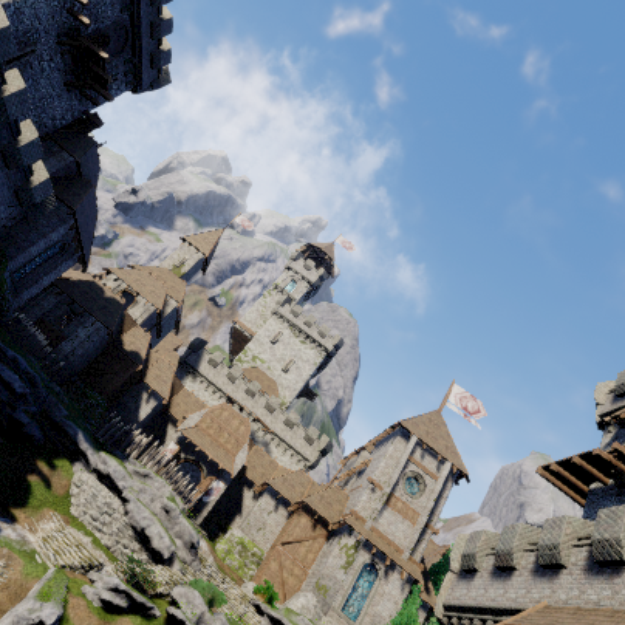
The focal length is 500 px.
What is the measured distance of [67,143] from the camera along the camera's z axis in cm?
3295

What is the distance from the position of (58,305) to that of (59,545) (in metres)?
19.0

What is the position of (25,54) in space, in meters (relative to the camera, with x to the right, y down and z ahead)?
(-16.48, -14.83, 26.74)

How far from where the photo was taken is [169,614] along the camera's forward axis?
26.5m

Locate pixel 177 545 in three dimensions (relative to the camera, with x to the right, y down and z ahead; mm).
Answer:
(-8854, 14858, 34166)

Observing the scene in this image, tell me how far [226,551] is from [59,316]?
74.5 ft

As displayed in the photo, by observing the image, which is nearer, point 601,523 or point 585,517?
point 601,523

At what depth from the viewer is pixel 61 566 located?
26282 mm

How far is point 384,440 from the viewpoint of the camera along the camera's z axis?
46.2 m

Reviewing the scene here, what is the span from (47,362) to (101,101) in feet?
63.1

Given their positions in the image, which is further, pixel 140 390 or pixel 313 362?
pixel 313 362

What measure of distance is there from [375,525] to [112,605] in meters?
19.9

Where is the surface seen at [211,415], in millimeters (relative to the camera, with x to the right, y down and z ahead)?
(-9135, 8889, 45668)

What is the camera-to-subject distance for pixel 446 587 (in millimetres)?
26199

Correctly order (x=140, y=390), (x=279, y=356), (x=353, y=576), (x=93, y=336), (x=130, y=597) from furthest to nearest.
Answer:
(x=279, y=356)
(x=140, y=390)
(x=93, y=336)
(x=353, y=576)
(x=130, y=597)

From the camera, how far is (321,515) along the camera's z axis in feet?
136

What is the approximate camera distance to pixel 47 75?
1151 inches

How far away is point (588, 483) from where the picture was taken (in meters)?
31.5

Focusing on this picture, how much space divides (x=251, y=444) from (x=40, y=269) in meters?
25.9

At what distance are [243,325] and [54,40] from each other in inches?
1985

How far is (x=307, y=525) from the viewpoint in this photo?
41018mm

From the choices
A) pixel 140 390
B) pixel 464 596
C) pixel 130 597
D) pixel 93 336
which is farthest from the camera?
pixel 140 390

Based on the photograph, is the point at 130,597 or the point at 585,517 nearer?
the point at 130,597
